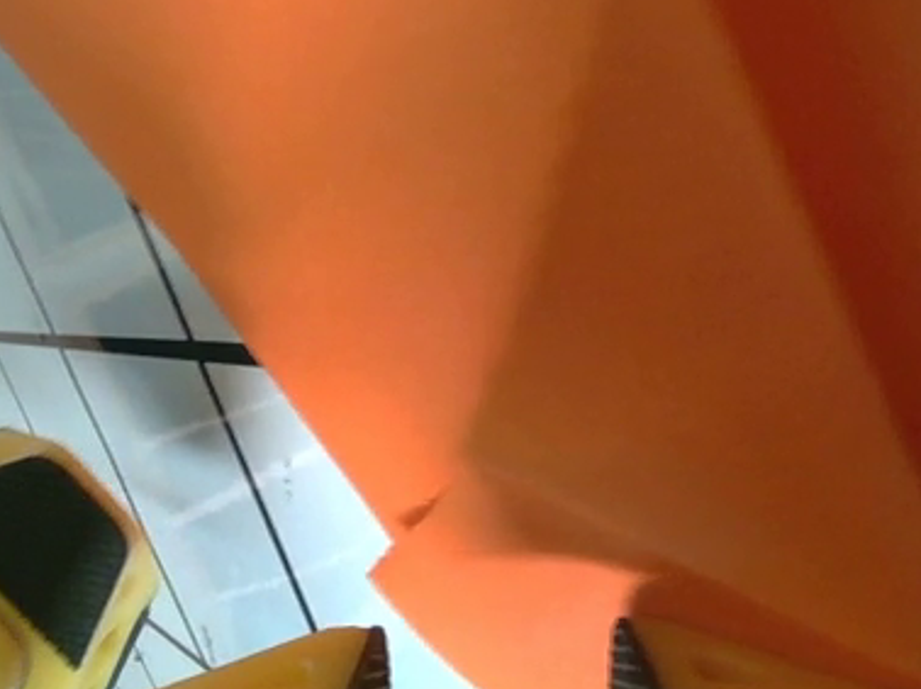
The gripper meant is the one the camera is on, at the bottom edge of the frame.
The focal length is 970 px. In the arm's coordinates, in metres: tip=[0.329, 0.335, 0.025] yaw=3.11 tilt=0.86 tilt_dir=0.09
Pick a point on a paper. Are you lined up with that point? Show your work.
Paper: at (434, 88)
Where the gripper would land, going straight down: (573, 619)
Gap right in the picture ≈ -0.017 m
Gap up in the picture ≈ 0.052 m
Picture right, in the arm's axes = (cos(yaw), sin(yaw)) = (cos(3.11), sin(3.11)) = (-1.000, 0.032)
Picture up, in the arm's axes = (-sin(yaw), cos(yaw)) = (-0.032, -1.000)
Move = gap right × picture right + gap up × picture up = -0.017 × (-1.000, 0.032) + 0.052 × (-0.032, -1.000) = (0.015, -0.053) m
Goal = tip + move = (0.329, 0.335) + (0.015, -0.053) = (0.344, 0.282) m
Distance to move = √(0.015² + (-0.053)²) = 0.055 m
Lined up (within 0.02 m)? 0.055 ≥ 0.02, so no
